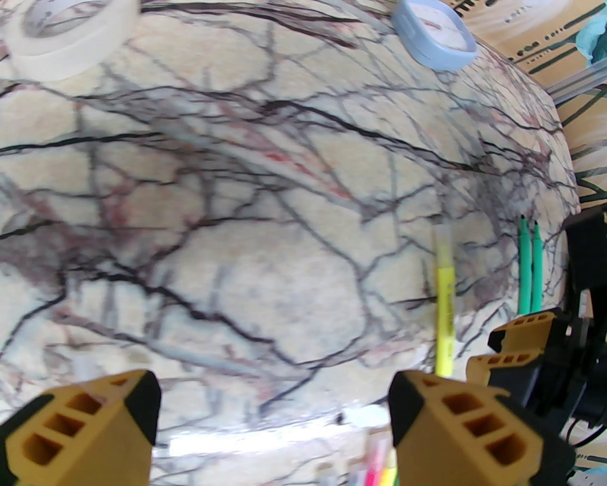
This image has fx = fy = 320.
What depth would a depth sensor at the camera report for the spot at pixel <49, 361>, in centimeters?
14.9 cm.
Judging from the image, how far is the spot at pixel <72, 224> from the spot at pixel <49, 361>, in centimeters?
9.1 cm.
So how far is the spot at pixel <157, 462> from the spot at pixel <235, 334>, in centimeters?
11.3 cm.
What's the distance from my viewpoint to the spot at pixel <163, 87>, in centimeters?
19.3 cm.
